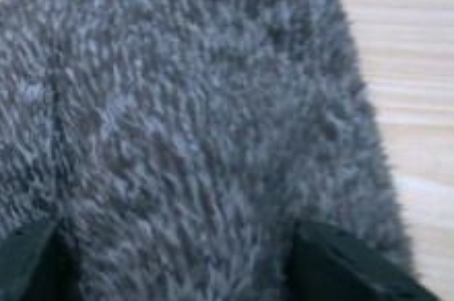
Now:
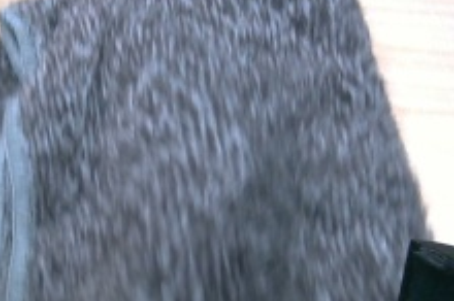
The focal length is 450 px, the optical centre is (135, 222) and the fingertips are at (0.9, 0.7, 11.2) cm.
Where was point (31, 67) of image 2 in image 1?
out of view
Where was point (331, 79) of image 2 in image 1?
[315, 110]
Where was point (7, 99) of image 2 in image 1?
out of view
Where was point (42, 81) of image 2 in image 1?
out of view
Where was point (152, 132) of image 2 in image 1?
[126, 199]
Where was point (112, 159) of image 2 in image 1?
[85, 243]
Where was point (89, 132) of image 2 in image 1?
[65, 197]
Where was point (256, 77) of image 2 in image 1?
[245, 111]
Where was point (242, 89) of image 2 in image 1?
[234, 130]
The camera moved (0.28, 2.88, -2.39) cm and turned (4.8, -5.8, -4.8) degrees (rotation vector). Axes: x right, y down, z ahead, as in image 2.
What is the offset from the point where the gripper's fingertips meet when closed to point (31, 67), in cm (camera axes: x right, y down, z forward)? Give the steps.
Same point in image 1: out of view, so can't triangulate
Depth by eye ≈ 14.2 cm
Right of the camera = (x - centre x) * depth / focal length = (31 - 135) * 14.2 / 450 = -3.3 cm
Down from the camera = (y - centre y) * depth / focal length = (67 - 222) * 14.2 / 450 = -4.9 cm
From the fingertips = (right, down, depth) - fingertips = (-3.3, -4.9, 14.2) - (0.9, 0.7, 11.2) = (-4.2, -5.6, 3.0) cm
Between the fingers? no
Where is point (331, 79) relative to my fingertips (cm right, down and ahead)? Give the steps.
Same point in image 1: (315, 110)
Lens distortion: small
With the camera's turn undone = (315, 110) rotated by (-4.8, 5.8, 4.8) degrees = (374, 163)
Disparity in y = 163 - 79 = 84 px
Pixels from centre = 163 - 222 = -59 px
Depth = (focal length * move down - pixels from centre * move ahead) / disparity = (450 * 2.88 - (-59) * (-2.39)) / 84 = (1296 - 141.01) / 84 = 1154.99 / 84 = 13.7 cm
Right of the camera = (x - centre x) * depth / focal length = (331 - 135) * 13.7 / 450 = 6.0 cm
Down from the camera = (y - centre y) * depth / focal length = (79 - 222) * 13.7 / 450 = -4.4 cm
From the fingertips = (right, down, depth) - fingertips = (6.0, -4.4, 13.7) - (0.9, 0.7, 11.2) = (5.1, -5.1, 2.5) cm
Between the fingers? no
